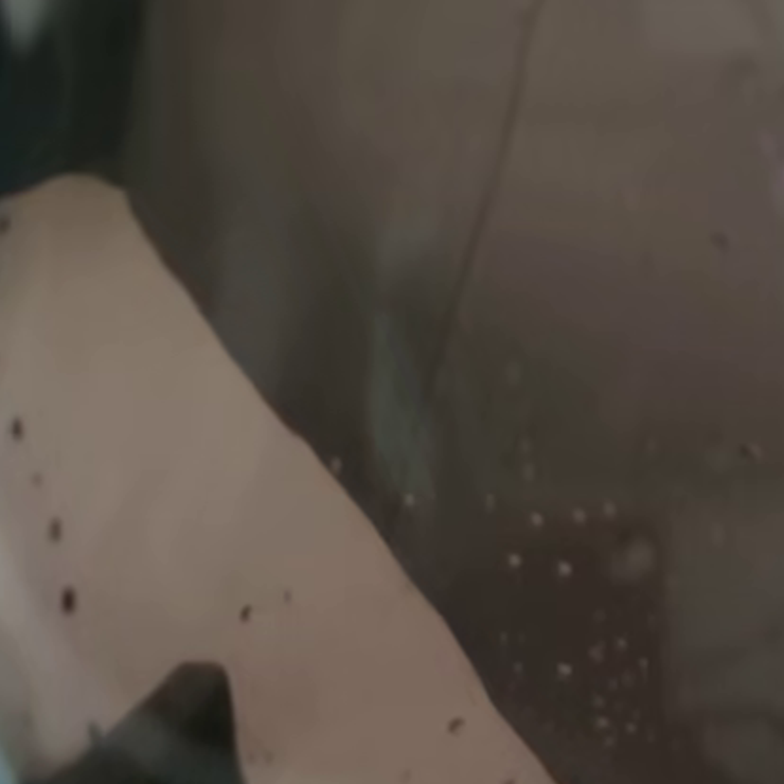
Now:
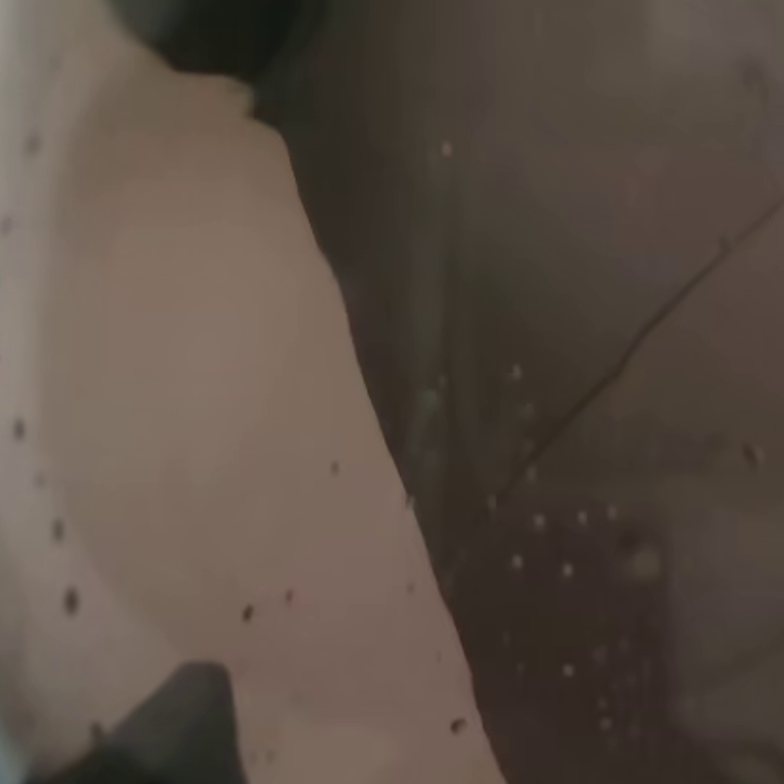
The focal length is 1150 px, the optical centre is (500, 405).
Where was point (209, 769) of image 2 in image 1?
on the gripper
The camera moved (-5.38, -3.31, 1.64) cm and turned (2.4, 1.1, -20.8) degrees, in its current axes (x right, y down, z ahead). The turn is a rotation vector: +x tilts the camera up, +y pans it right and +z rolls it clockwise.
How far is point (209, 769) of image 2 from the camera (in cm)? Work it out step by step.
Same point in image 1: it moves with the camera, so can't triangulate
Depth: about 10.4 cm
